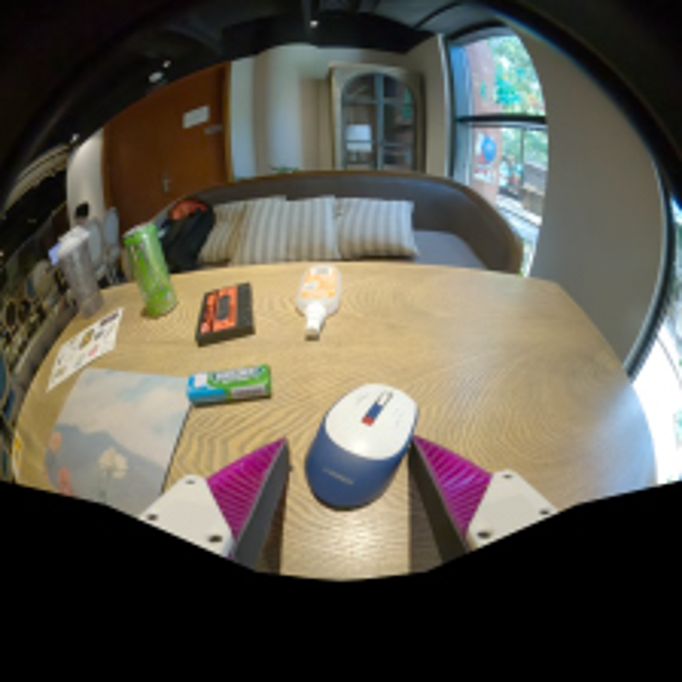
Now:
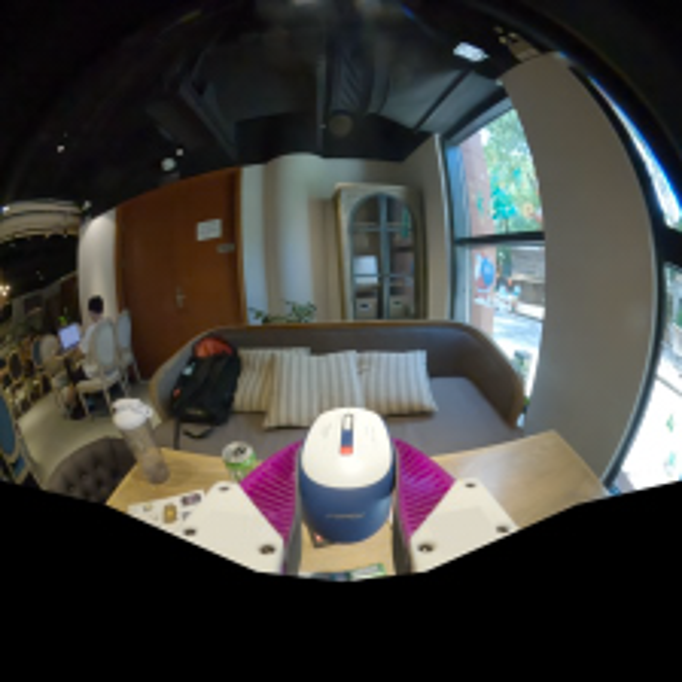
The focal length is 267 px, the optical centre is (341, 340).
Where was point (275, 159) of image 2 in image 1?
[266, 51]
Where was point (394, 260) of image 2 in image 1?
[391, 134]
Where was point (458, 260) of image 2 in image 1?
[458, 136]
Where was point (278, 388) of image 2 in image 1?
[246, 231]
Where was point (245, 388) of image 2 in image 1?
[214, 238]
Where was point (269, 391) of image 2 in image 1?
[237, 237]
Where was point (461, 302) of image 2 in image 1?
[460, 176]
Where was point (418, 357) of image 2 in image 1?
[403, 207]
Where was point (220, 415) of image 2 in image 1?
[186, 265]
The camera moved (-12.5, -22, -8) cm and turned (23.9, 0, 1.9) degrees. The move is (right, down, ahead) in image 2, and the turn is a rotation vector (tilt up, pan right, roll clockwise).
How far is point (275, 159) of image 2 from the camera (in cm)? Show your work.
Match in image 1: (266, 51)
Lens distortion: too large to triangulate
Depth ≈ 243.7 cm
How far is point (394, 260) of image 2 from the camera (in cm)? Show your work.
Match in image 1: (391, 134)
Lens distortion: too large to triangulate
Depth ≈ 252.0 cm
